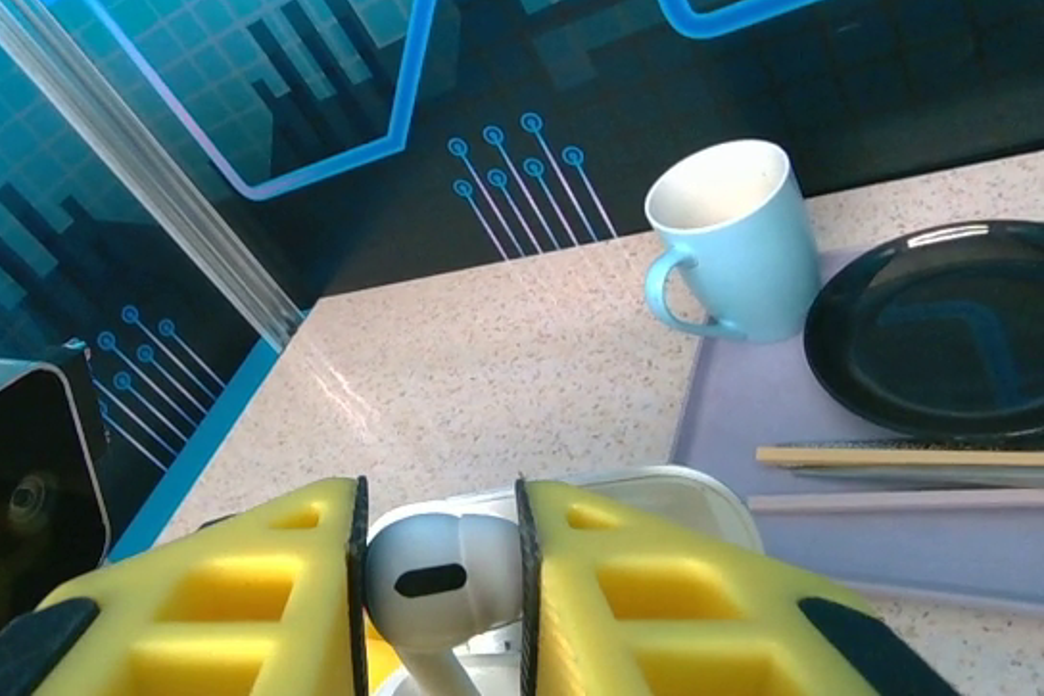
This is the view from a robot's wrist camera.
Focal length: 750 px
### If you extend the line from the blue mug through the white earbud near (444, 572) beyond the white earbud near (444, 572), does it keep heading right or left horizontally? Answer in JSON.
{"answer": "left"}

### If x were measured rightward from the left edge, which of the purple tray near (757, 394) and the image centre would have the higher x, the object or the centre? Answer in JSON.
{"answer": "the object"}

### Sharing only one half of the picture, left or right, which half would mostly leave out the purple tray near (757, 394)? Answer in JSON.
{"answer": "left"}

### To make 'the white earbud near (444, 572) is ___ the camera than the blue mug' true, which would you put in the blank, farther from or closer to? Answer in JSON.
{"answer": "closer to"}

### In image terms, which way, right or left, should the gripper shift to go from the blue mug over to the white earbud near (444, 572)? Answer in JSON.
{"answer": "left"}

